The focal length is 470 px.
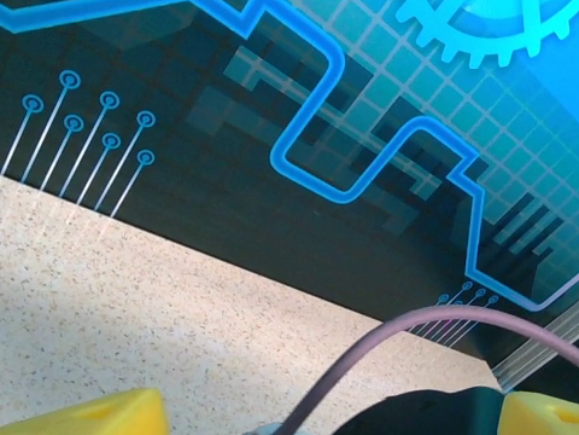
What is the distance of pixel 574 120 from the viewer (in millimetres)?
585

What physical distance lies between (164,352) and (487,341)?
637 mm

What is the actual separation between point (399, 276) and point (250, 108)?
34.5 centimetres

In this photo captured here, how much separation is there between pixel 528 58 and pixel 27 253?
0.560 meters

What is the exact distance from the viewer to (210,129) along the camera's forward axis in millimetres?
510

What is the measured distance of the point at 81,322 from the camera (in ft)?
1.358

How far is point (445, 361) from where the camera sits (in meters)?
0.775

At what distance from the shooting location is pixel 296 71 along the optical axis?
0.490 meters

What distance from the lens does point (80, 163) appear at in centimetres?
50.5

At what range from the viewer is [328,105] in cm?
51.9

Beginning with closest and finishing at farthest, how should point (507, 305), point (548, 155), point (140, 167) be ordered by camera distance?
point (140, 167) < point (548, 155) < point (507, 305)

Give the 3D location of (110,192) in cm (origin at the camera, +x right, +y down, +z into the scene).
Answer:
(-19.5, -2.6, 53.0)

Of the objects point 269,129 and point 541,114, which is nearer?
point 269,129

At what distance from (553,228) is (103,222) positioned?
633 mm

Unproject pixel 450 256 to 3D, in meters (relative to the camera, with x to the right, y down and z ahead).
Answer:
(0.243, 0.059, 0.689)

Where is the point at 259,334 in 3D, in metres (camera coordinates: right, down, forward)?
(-0.034, 0.135, 0.542)

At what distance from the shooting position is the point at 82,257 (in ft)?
1.548

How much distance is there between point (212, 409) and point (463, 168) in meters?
0.419

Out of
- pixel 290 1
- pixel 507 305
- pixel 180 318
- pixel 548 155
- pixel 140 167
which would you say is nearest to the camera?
pixel 290 1

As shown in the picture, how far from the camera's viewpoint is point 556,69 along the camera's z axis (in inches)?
21.24

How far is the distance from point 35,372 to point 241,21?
34.6 centimetres

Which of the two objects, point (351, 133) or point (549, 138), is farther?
point (549, 138)
